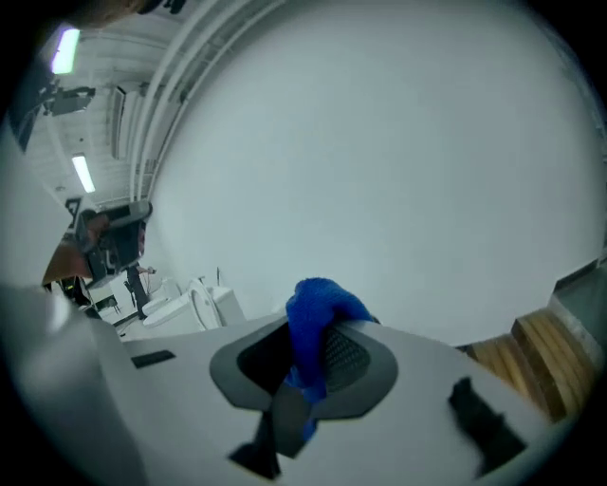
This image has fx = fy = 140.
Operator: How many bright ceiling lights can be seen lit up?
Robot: Two.
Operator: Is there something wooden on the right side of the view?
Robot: Yes, there is something wooden at the lower right.
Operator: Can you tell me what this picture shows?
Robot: A fisheye view from a gripper shows its dark jaws around a crumpled blue item above a pale surface, with a plain light wall behind and a cluttered room to the left.
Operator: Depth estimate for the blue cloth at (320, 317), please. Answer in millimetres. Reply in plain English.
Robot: Measured from the camera, the blue cloth at (320, 317) is 81 mm away.
